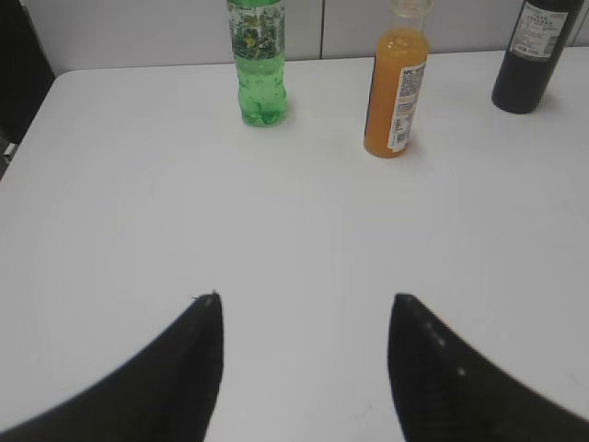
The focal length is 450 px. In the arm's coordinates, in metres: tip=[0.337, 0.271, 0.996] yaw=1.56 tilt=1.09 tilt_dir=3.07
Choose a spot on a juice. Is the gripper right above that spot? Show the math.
Juice: at (259, 60)
Going straight down, the gripper lands: below the image
Gap right in the image ≈ -0.028 m
Gap up in the image ≈ 0.393 m
Image right, in the arm's axes = (cos(yaw), sin(yaw)) = (cos(1.56), sin(1.56)) = (0.011, 1.000)
Image up, in the arm's axes = (-sin(yaw), cos(yaw)) = (-1.000, 0.011)
Move = gap right * image right + gap up * image up = -0.028 * (0.011, 1.000) + 0.393 * (-1.000, 0.011) = (-0.393, -0.024) m
Goal = tip + move = (0.337, 0.271) + (-0.393, -0.024) = (-0.056, 0.247) m
Distance to move = sqrt((-0.393)^2 + (-0.024)^2) = 0.394 m
Lined up (within 0.02 m)? 0.394 >= 0.02, so no
